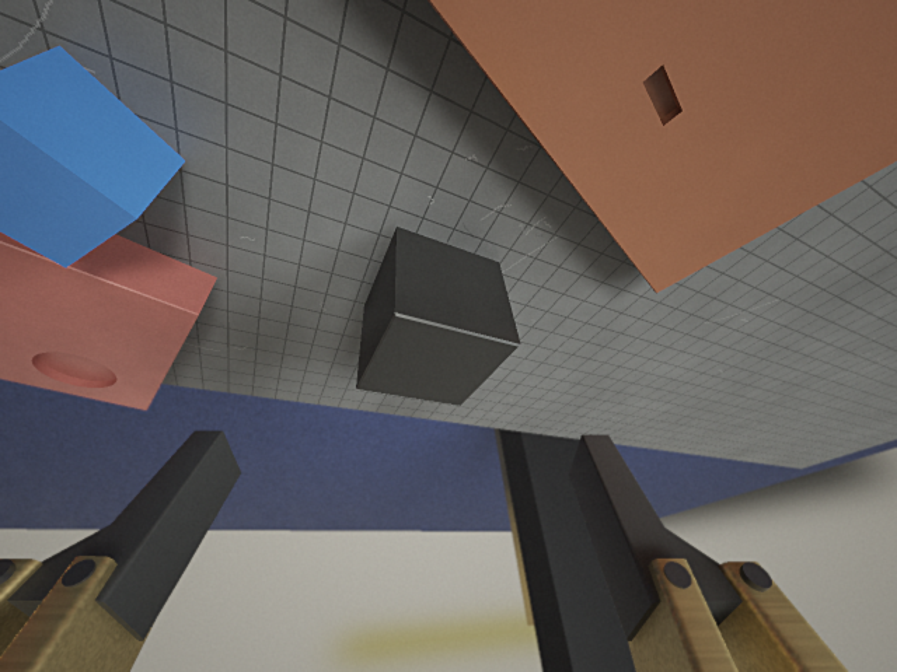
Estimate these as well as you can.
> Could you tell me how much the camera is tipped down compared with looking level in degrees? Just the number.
39
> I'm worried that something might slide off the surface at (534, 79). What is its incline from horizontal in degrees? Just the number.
0
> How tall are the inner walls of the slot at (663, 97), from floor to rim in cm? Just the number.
0.4
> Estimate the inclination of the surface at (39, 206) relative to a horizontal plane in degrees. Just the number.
0
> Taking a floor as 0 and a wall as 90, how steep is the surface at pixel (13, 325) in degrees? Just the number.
0
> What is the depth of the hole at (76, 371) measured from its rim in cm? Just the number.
0.4
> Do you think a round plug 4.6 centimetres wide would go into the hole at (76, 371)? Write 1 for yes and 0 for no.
0
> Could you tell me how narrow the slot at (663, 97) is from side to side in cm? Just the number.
0.6
